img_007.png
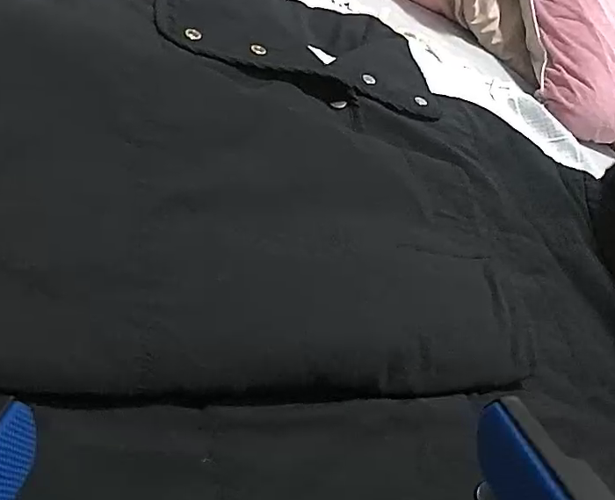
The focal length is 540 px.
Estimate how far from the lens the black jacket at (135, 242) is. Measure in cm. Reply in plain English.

20.1 centimetres or so.

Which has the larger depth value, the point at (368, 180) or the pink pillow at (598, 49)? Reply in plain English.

The pink pillow at (598, 49) is farther.

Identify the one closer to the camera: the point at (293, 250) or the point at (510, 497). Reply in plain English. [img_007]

The point at (510, 497), by the look of it.

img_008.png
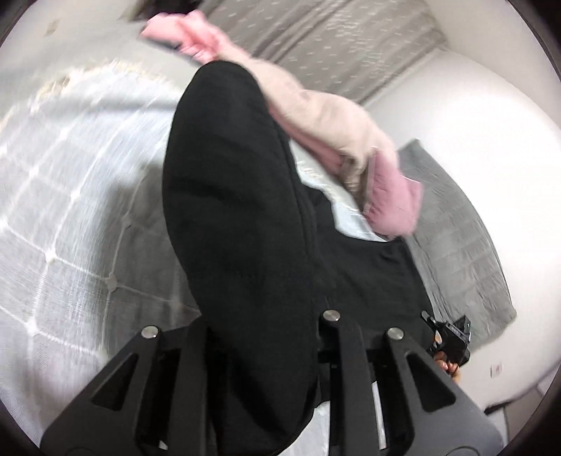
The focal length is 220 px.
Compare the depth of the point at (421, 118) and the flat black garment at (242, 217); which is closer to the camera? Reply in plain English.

The flat black garment at (242, 217).

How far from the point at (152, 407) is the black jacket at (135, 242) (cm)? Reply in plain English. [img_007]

6.6 centimetres

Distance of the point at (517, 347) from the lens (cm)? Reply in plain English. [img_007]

29.6 centimetres.

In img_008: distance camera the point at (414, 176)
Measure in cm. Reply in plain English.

Roughly 144.9 centimetres.

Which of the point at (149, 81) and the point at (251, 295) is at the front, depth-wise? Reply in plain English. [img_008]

The point at (251, 295) is the nearer one.

